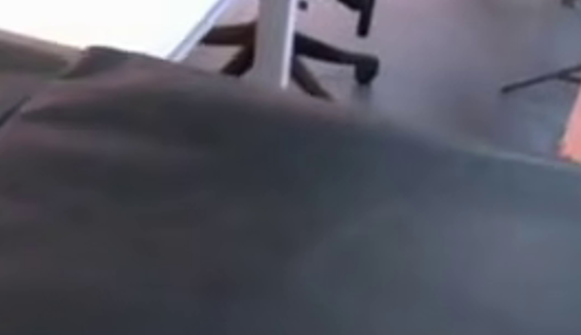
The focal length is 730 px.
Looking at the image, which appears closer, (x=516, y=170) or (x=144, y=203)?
(x=144, y=203)

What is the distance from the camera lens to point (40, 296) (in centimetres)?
27.1

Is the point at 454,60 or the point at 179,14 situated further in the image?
the point at 454,60

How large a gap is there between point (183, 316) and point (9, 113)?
149 millimetres

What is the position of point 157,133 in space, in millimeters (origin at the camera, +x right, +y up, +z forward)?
(-59, 15, 361)

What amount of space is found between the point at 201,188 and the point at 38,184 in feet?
0.206

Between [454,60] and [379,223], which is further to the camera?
[454,60]

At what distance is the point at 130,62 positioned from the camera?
0.413 m

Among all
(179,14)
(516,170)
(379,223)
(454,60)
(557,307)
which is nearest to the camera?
(557,307)

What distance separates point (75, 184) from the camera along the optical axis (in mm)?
324

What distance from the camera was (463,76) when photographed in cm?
228.1

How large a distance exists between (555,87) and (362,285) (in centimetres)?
222.5

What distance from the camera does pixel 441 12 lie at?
2.673 metres

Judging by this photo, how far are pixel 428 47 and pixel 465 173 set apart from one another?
213.1 centimetres

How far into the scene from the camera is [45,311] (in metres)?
0.266

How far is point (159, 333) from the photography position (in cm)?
26.1

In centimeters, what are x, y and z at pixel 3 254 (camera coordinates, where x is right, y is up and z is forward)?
(-10.1, -3.3, 28.6)

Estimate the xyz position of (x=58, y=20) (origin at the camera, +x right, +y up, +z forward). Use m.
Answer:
(-0.125, 0.079, 0.452)

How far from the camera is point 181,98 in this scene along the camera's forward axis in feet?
1.276

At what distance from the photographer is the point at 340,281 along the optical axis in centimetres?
29.0

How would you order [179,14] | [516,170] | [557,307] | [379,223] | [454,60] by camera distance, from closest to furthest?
[557,307] → [379,223] → [516,170] → [179,14] → [454,60]

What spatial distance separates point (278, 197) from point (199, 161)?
4.1cm

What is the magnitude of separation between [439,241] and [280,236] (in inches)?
2.75
